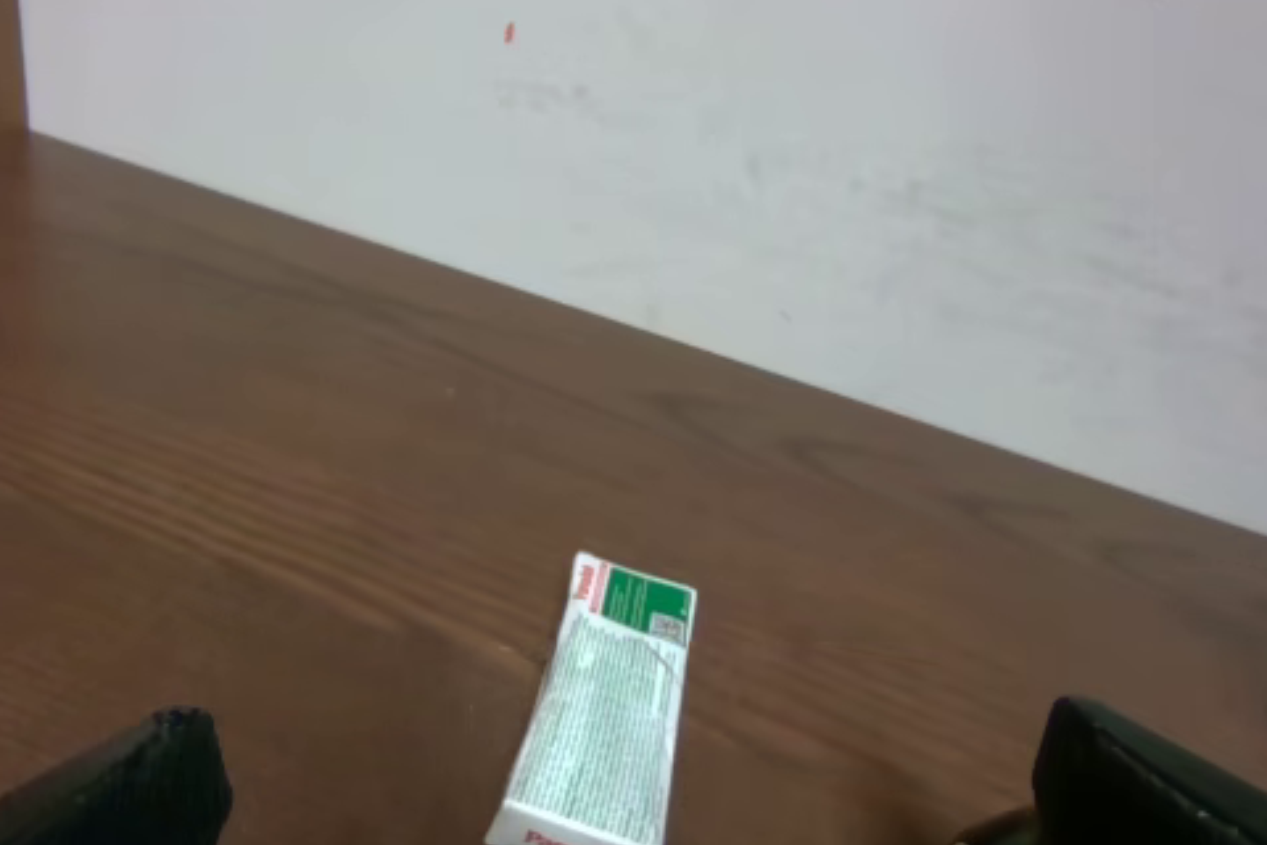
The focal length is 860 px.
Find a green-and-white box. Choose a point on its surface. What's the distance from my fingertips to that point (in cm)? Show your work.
Where the fingertips would meet: pixel (604, 746), depth: about 9.5 cm
Green-and-white box: pixel (584, 811), depth: about 25.2 cm
Ahead = object depth - fingertip depth = 25.2 - 9.5 = 15.7 cm
Right of the fingertips: about -0.7 cm
Down from the fingertips: about 7.5 cm
Straight-line distance = sqrt(ahead^2 + right^2 + down^2) = sqrt(15.7^2 + (-0.7)^2 + 7.5^2) = 17.4 cm
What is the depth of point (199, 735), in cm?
9.1
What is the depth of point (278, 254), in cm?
57.4
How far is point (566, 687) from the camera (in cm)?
28.3
